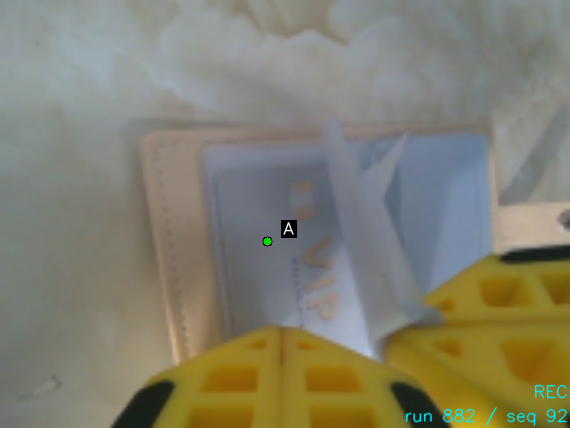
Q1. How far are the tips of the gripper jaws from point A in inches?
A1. 1.2

